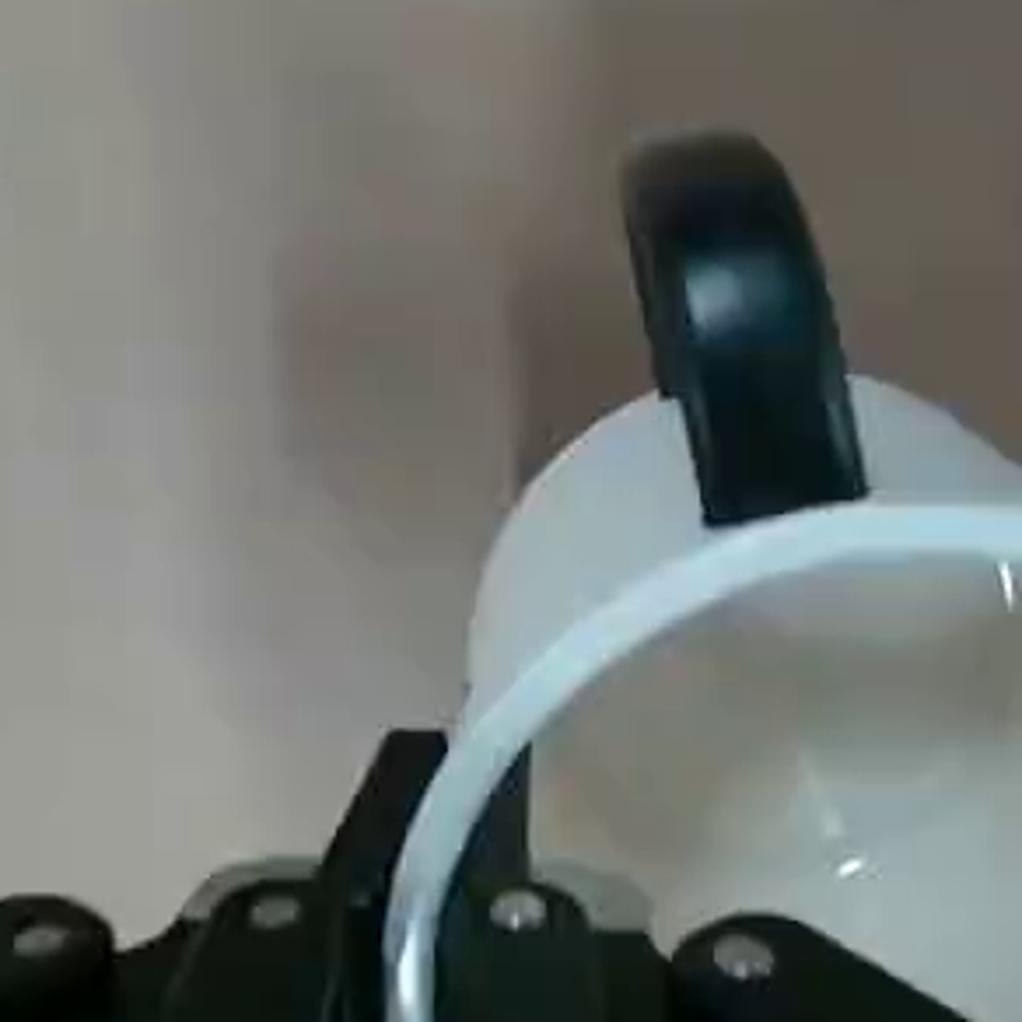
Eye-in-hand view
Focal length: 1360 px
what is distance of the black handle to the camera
Depth: 12.0 centimeters.

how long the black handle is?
Somewhere around 3.5 centimeters.

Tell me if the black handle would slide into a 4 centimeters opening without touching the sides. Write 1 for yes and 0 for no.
1

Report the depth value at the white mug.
About 18.4 centimeters from the camera.

